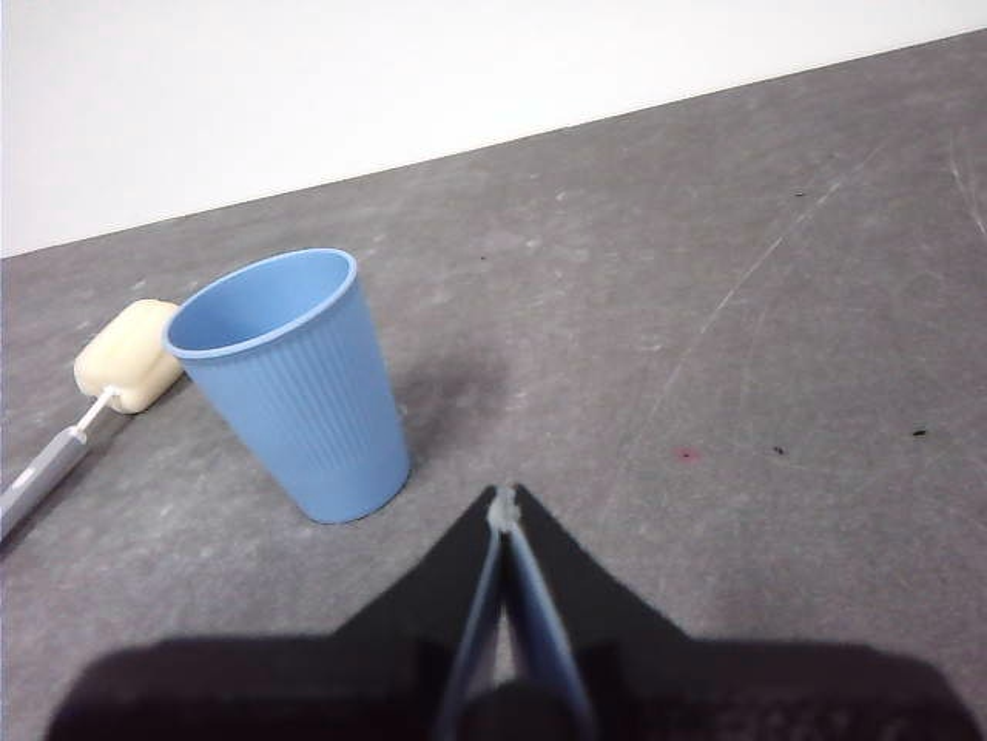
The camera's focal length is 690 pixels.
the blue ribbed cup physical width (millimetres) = 69
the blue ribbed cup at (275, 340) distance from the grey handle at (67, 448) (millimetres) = 234
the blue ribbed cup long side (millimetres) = 119
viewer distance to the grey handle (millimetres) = 405
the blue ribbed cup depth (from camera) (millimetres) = 255
